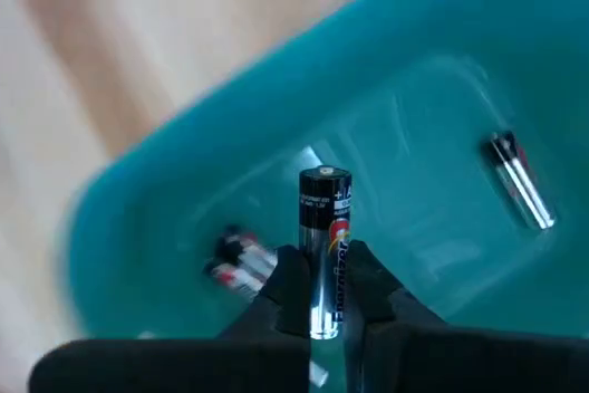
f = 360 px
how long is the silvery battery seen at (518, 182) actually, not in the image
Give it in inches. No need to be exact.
2 inches
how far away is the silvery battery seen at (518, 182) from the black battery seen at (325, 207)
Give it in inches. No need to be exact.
5 inches
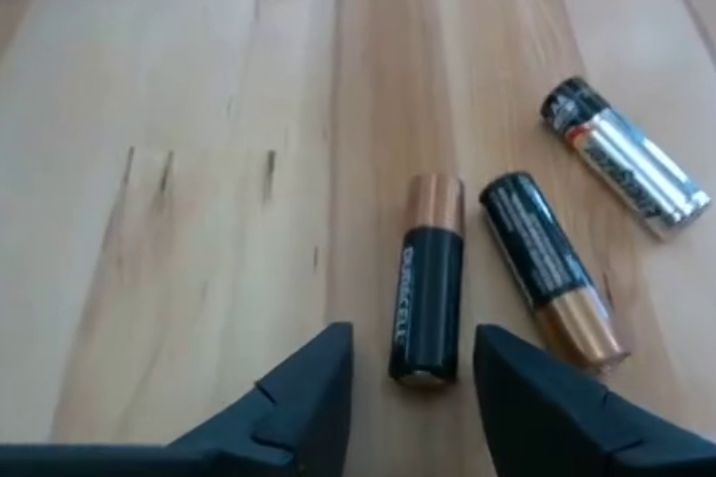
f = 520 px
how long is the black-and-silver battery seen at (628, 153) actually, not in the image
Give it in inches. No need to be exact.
2 inches
